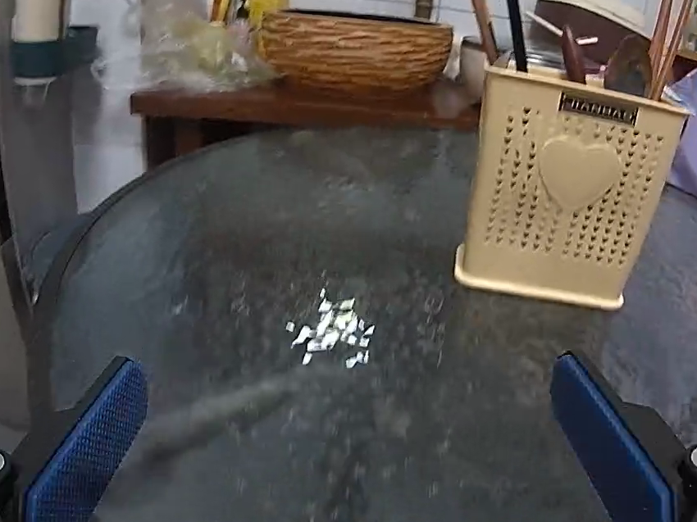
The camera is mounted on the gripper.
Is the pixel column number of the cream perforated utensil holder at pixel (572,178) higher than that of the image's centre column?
yes

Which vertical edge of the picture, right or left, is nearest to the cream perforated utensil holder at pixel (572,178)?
right

